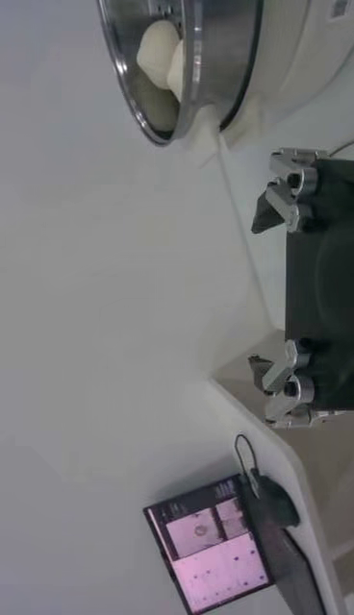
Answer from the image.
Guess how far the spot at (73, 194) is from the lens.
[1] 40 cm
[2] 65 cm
2
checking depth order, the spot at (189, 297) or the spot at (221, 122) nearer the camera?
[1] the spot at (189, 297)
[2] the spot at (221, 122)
2
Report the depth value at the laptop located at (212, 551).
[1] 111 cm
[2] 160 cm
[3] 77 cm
3
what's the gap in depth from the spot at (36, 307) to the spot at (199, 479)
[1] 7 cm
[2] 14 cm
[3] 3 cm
2
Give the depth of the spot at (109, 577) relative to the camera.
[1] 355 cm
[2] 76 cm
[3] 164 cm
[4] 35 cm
2
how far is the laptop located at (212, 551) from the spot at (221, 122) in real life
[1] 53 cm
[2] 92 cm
2
